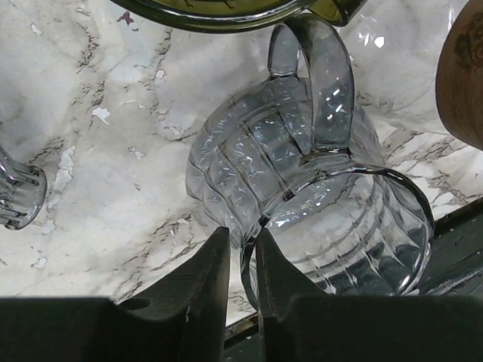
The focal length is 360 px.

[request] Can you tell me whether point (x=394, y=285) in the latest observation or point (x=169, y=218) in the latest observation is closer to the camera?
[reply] Point (x=394, y=285) in the latest observation is closer to the camera.
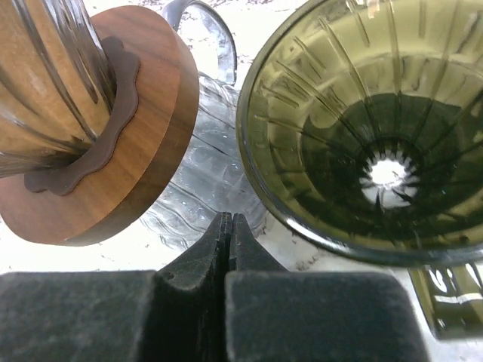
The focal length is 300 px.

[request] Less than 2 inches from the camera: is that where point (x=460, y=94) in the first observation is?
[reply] nope
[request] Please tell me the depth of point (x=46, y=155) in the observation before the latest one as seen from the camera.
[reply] Maybe 7.3 inches.
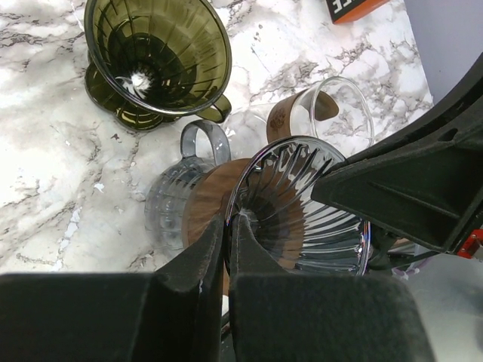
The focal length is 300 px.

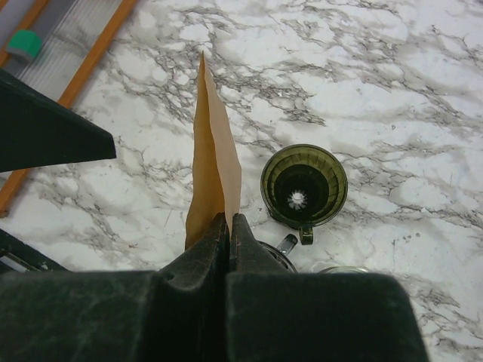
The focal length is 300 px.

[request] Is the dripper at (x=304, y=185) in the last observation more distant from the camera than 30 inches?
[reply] nope
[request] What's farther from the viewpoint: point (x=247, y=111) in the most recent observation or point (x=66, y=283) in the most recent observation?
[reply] Looks like point (x=247, y=111) in the most recent observation.
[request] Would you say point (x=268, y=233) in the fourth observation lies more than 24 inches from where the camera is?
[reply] nope
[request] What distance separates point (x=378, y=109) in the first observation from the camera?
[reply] Maybe 8.8 inches.
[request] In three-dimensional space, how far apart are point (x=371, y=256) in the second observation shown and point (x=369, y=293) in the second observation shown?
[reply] It comes to 2.2 inches.
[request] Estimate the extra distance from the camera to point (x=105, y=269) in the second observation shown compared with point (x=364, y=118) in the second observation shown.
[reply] That's about 3.0 inches.
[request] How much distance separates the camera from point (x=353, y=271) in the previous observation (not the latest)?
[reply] Roughly 7.7 inches.
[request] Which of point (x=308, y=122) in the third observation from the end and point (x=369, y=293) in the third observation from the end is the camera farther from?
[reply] Point (x=308, y=122) in the third observation from the end sits farther back.
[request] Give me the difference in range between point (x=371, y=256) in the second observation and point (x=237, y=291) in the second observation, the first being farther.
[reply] Roughly 2.0 inches farther from the camera.
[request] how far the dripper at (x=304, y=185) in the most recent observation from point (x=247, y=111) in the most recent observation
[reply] Approximately 6.2 inches.
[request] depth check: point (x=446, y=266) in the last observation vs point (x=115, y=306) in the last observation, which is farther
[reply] That would be point (x=446, y=266) in the last observation.
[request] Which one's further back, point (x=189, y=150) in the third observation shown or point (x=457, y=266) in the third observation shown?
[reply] Point (x=457, y=266) in the third observation shown is farther.
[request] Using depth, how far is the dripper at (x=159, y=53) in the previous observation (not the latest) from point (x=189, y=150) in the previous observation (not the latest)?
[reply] roughly 3.6 inches
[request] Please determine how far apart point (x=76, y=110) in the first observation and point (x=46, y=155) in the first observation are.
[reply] Straight line: 1.1 inches.
